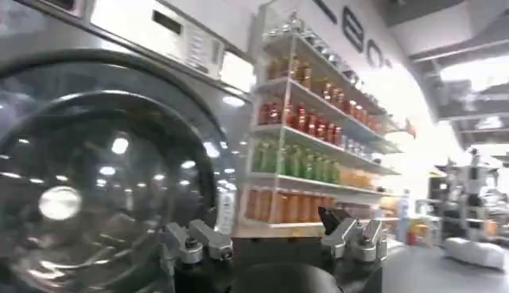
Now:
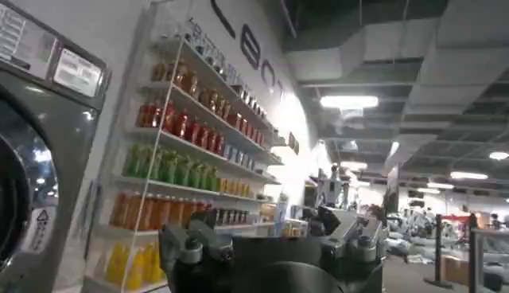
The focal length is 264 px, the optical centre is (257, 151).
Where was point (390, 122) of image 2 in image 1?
out of view
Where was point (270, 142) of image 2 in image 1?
[386, 128]
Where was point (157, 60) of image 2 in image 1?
[270, 59]
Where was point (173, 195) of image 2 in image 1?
[298, 189]
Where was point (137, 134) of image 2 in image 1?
[261, 132]
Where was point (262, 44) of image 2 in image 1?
[364, 24]
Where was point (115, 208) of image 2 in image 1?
[249, 202]
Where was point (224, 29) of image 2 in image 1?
[325, 16]
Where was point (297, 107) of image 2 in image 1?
[412, 85]
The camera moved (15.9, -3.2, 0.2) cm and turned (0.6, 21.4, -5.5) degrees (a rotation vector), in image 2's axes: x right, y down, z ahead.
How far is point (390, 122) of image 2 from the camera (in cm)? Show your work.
In image 1: out of view, so can't triangulate
Depth ≈ 679.6 cm
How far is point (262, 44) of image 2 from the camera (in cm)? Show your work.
In image 1: (364, 24)
Lens distortion: small
With the camera's turn undone = (364, 24) rotated by (-0.6, -21.4, 5.5) degrees = (270, 43)
Disparity in x = 270 − 262 = 8 px, too small to triangulate
Depth ≈ 396.0 cm
